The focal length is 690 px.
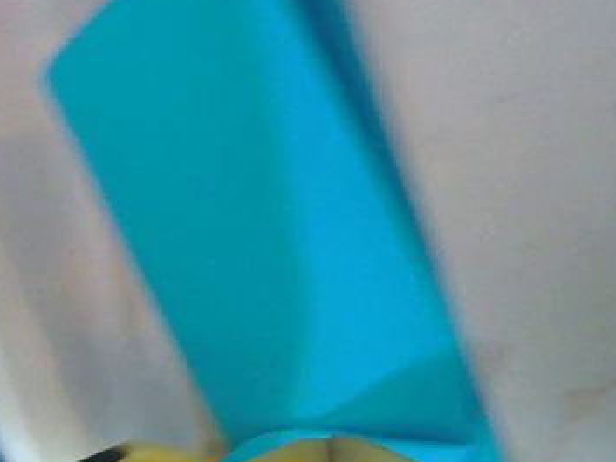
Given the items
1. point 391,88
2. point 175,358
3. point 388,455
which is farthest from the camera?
point 175,358

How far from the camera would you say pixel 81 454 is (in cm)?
32.2

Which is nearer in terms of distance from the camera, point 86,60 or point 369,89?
point 369,89

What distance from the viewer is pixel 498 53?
89 mm

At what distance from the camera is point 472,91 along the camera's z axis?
9.4 centimetres

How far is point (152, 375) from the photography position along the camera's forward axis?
0.22 metres

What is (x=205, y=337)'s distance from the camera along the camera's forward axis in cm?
17.9

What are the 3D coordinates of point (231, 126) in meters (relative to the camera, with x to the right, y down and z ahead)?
(-0.015, -0.021, 0.137)

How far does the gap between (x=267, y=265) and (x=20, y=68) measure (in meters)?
0.12

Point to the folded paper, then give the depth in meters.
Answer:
(239, 196), 0.143 meters

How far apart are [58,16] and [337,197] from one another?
4.23 inches

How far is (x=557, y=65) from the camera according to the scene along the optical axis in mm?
83

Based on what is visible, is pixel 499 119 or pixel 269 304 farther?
pixel 269 304

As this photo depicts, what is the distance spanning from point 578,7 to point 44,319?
0.26 m

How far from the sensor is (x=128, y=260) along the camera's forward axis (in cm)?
20.2

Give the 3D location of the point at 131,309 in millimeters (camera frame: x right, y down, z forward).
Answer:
(-54, 24, 214)

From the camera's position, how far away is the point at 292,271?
13.9 cm

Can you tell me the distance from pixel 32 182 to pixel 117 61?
99 mm
